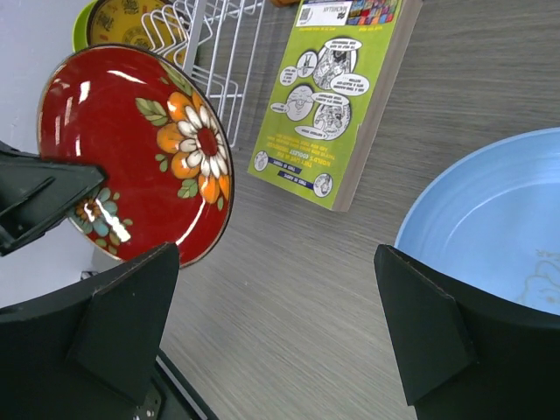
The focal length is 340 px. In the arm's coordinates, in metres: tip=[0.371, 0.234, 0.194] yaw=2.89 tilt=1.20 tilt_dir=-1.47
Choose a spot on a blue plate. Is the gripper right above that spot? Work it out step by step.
Blue plate: at (490, 219)
Spot straight below the gripper: (420, 263)
Error right in the image ≈ 0.055 m
Error up in the image ≈ 0.028 m
Image right, in the arm's axes = (cos(yaw), sin(yaw)) = (cos(2.89), sin(2.89)) = (-0.969, 0.249)
Image up, in the arm's axes = (-sin(yaw), cos(yaw)) = (-0.249, -0.969)
Move = error right * image right + error up * image up = 0.055 * (-0.969, 0.249) + 0.028 * (-0.249, -0.969) = (-0.060, -0.013) m
Goal = tip + move = (0.371, 0.234) + (-0.060, -0.013) = (0.311, 0.221) m
Length of the move = sqrt((-0.060)^2 + (-0.013)^2) = 0.061 m
Lined up (within 0.02 m)? 0.061 >= 0.02, so no
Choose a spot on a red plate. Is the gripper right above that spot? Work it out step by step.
Red plate: at (141, 153)
Spot straight below the gripper: (420, 263)
Error right in the image ≈ -0.129 m
Error up in the image ≈ 0.074 m
Image right, in the arm's axes = (cos(yaw), sin(yaw)) = (cos(2.89), sin(2.89)) = (-0.969, 0.249)
Image up, in the arm's axes = (-sin(yaw), cos(yaw)) = (-0.249, -0.969)
Move = error right * image right + error up * image up = -0.129 * (-0.969, 0.249) + 0.074 * (-0.249, -0.969) = (0.107, -0.104) m
Goal = tip + move = (0.371, 0.234) + (0.107, -0.104) = (0.478, 0.130) m
Length of the move = sqrt(0.107^2 + (-0.104)^2) = 0.149 m
Lined up (within 0.02 m)? 0.149 >= 0.02, so no
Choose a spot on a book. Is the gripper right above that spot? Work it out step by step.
Book: at (337, 88)
Spot straight below the gripper: (420, 263)
Error right in the image ≈ -0.052 m
Error up in the image ≈ 0.159 m
Image right, in the arm's axes = (cos(yaw), sin(yaw)) = (cos(2.89), sin(2.89)) = (-0.969, 0.249)
Image up, in the arm's axes = (-sin(yaw), cos(yaw)) = (-0.249, -0.969)
Move = error right * image right + error up * image up = -0.052 * (-0.969, 0.249) + 0.159 * (-0.249, -0.969) = (0.011, -0.167) m
Goal = tip + move = (0.371, 0.234) + (0.011, -0.167) = (0.382, 0.067) m
Length of the move = sqrt(0.011^2 + (-0.167)^2) = 0.167 m
Lined up (within 0.02 m)? 0.167 >= 0.02, so no
